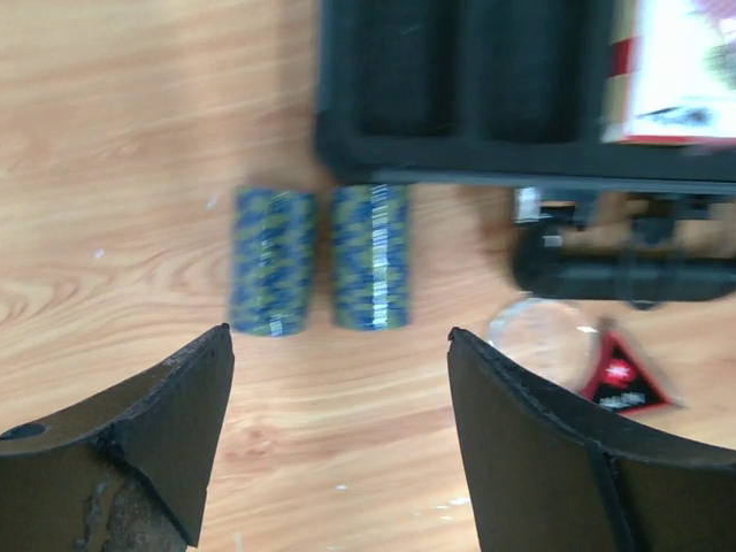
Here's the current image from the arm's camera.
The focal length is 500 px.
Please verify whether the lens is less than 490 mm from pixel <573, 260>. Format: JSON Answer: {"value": true}
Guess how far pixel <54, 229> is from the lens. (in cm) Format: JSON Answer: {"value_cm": 24.5}
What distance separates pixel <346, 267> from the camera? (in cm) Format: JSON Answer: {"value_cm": 23.0}
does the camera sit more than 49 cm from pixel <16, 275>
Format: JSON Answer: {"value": false}
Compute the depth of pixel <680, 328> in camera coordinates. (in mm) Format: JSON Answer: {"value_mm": 285}
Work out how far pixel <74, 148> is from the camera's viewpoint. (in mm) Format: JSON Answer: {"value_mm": 239}
